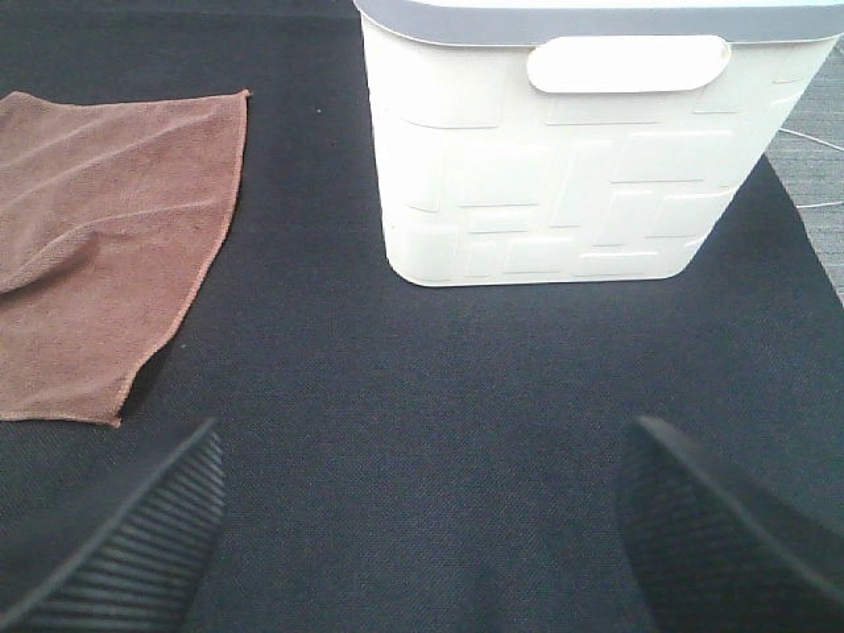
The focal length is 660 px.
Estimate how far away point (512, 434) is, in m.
0.388
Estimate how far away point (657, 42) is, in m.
0.297
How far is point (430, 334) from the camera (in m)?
0.429
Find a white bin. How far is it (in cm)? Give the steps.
Location: (582, 170)
Endpoints: (375, 143), (769, 143)
Size in pixels = 769 - 375 = 394 px
Actual size ≈ 21.4 cm
Depth = focal length * actual size / size in pixels = 660 * 21.4 / 394 = 35.8 cm
